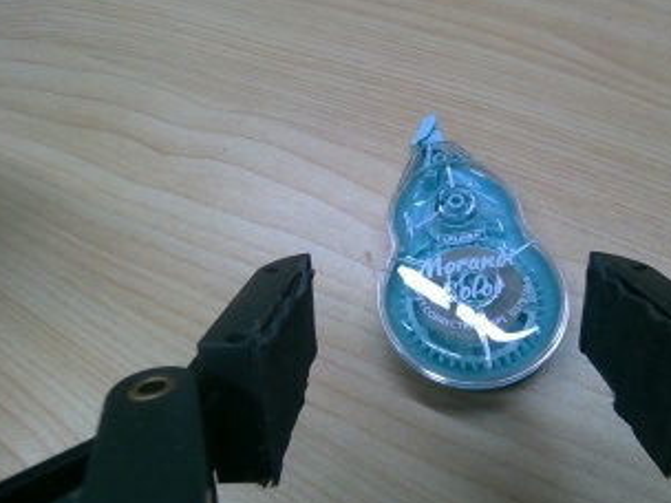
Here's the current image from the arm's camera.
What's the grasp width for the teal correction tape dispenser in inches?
1.9 inches
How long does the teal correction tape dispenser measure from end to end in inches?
2.7 inches
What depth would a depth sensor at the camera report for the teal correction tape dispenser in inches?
5.1 inches
